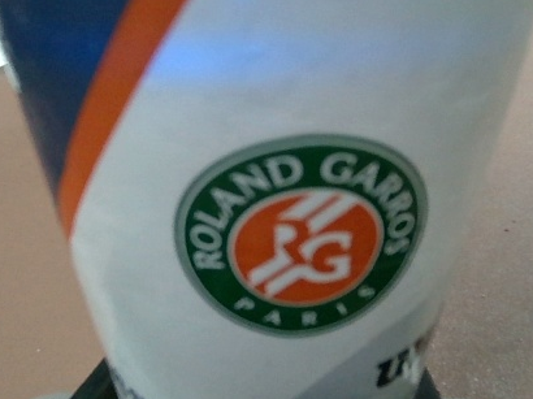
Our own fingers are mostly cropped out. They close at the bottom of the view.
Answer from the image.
my fingertips and the can: how far apart in millimeters? Roughly is fine. 135 mm.
